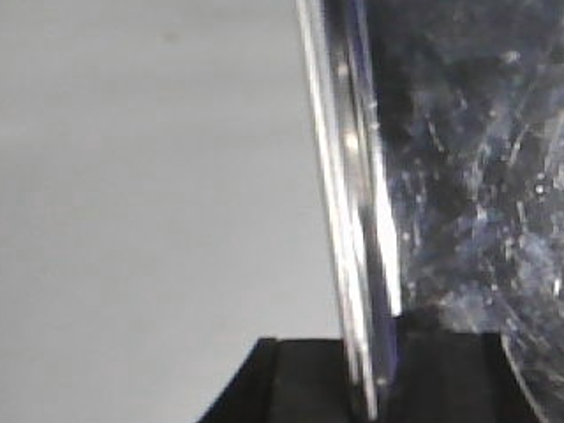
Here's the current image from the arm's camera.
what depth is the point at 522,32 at around 16.6 cm
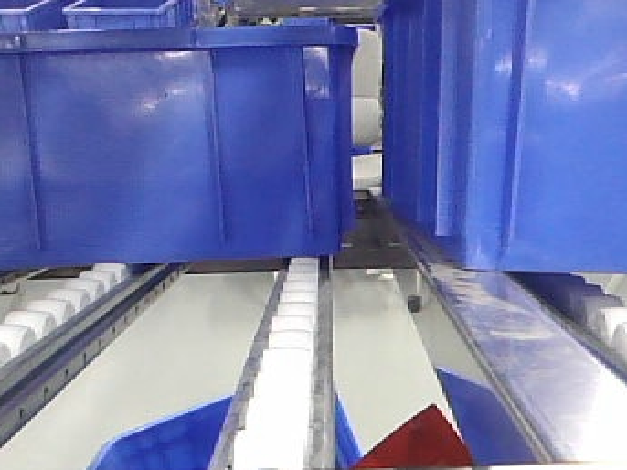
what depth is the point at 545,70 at around 44.4 cm
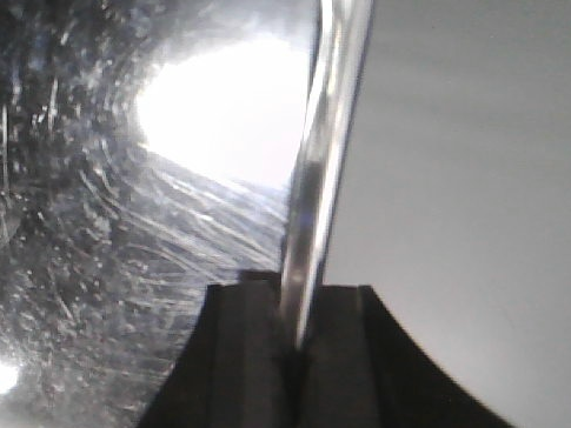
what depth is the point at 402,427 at around 7.7 cm
